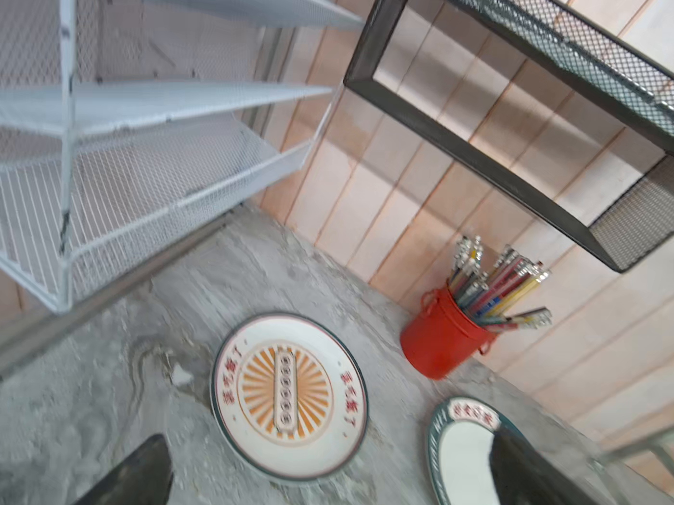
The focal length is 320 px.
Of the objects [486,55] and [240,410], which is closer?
[240,410]

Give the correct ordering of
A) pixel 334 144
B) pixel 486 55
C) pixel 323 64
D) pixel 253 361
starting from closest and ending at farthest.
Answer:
pixel 253 361
pixel 486 55
pixel 323 64
pixel 334 144

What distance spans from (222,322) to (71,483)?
18.2 centimetres

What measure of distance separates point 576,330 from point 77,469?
0.64 meters

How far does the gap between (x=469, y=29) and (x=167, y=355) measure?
1.610 feet

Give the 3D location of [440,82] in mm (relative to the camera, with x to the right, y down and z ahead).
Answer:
(136, -208, 438)

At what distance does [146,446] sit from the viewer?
0.09m

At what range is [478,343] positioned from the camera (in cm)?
42.3

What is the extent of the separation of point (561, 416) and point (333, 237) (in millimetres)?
504

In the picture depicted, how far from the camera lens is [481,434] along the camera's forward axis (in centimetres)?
42.8

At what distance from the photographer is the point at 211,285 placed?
0.41 meters

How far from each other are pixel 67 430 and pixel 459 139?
455mm

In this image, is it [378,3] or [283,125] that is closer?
[378,3]

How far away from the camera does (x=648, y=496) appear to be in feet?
1.67

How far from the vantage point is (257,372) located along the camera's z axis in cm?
35.3

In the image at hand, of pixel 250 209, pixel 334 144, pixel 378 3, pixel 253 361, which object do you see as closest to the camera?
pixel 378 3

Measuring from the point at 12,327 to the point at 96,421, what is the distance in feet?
0.38

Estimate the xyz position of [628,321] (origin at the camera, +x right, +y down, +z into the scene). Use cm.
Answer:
(43.2, 9.7, 48.7)

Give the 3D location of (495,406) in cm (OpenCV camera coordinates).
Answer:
(24.2, 22.0, 49.2)

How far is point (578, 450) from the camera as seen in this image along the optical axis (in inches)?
20.01

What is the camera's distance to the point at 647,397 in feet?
1.71

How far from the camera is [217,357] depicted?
1.086 feet

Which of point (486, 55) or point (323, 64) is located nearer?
point (486, 55)
